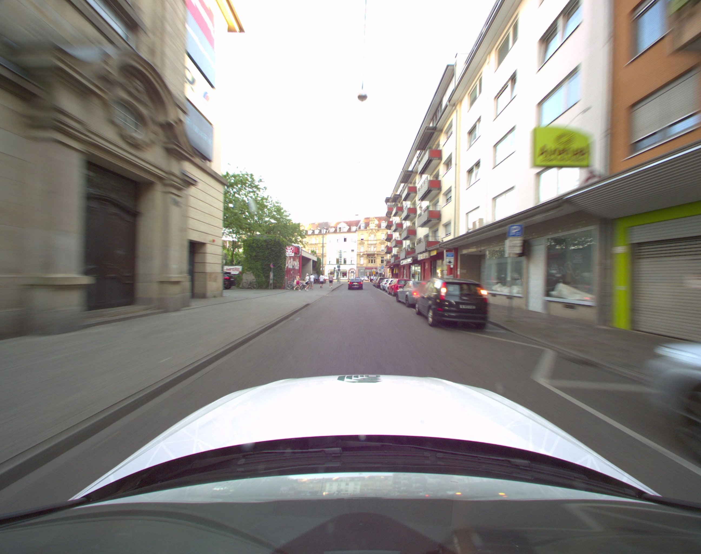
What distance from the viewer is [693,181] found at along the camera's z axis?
550cm

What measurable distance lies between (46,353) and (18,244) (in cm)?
272

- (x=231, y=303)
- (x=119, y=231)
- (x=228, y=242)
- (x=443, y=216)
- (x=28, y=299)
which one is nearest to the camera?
(x=28, y=299)

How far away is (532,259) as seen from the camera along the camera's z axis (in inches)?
465

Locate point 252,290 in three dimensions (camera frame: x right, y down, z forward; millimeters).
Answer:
(-9826, 1399, 25056)

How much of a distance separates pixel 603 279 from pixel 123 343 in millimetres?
12967

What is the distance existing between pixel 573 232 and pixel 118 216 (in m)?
15.4

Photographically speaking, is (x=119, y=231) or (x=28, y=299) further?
(x=119, y=231)

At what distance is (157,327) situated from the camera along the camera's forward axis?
6.88 meters

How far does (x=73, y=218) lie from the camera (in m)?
5.97

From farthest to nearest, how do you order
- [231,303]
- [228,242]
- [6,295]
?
[228,242], [231,303], [6,295]

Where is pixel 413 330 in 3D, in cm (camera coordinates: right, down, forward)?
(168, 155, 753)

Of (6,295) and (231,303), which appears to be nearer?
(6,295)

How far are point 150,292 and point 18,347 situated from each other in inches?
163

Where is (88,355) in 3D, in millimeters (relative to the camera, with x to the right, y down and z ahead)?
(-4604, 1357, 4521)

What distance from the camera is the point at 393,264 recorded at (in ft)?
168

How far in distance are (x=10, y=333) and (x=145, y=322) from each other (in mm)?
2419

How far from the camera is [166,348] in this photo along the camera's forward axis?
5149 mm

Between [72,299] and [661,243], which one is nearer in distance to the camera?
[72,299]

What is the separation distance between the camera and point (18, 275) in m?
5.37

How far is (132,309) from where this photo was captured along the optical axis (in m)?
7.94

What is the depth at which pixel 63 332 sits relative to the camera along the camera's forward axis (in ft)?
18.9

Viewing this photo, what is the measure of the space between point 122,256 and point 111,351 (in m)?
4.86
